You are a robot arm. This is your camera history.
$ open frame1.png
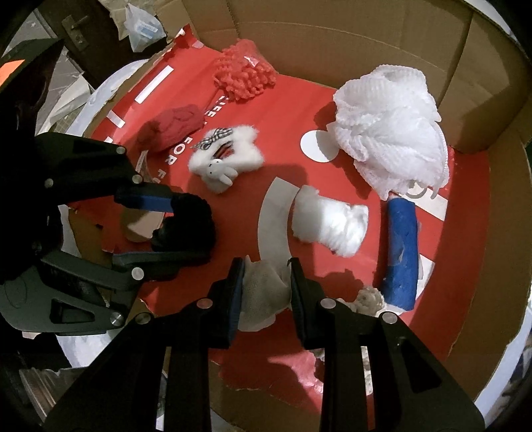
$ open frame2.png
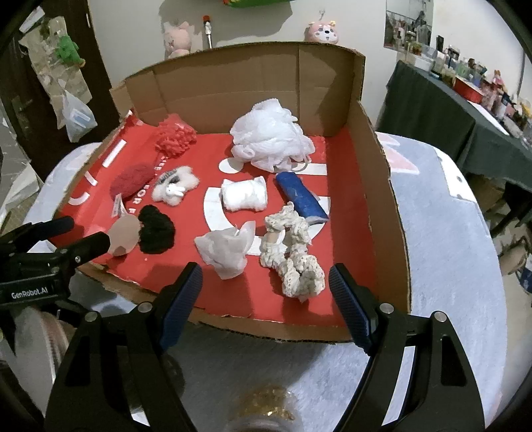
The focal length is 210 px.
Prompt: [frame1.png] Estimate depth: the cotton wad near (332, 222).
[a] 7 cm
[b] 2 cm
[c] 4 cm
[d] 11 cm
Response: [d] 11 cm

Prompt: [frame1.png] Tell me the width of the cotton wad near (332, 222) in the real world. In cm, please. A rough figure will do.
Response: 3 cm

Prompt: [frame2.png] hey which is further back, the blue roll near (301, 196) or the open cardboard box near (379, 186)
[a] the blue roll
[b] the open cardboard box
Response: [a] the blue roll

